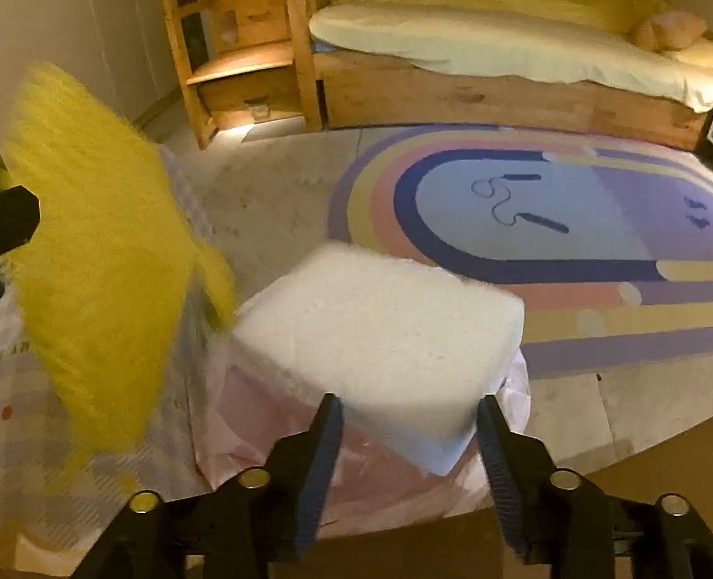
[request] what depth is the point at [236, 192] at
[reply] 105.2 cm
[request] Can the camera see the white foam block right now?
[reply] Yes
